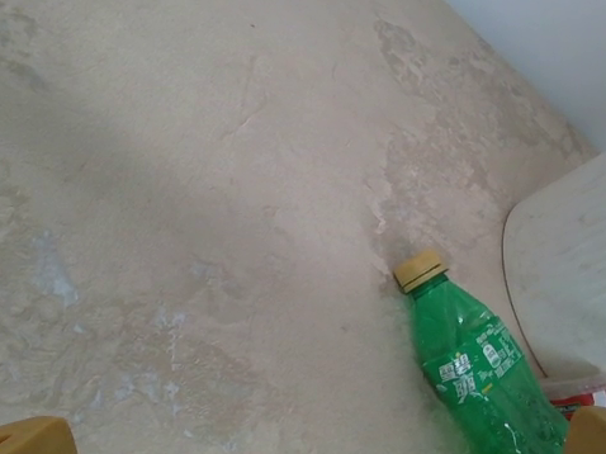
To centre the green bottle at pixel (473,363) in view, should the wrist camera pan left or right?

right

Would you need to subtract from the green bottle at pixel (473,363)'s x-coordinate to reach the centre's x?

yes

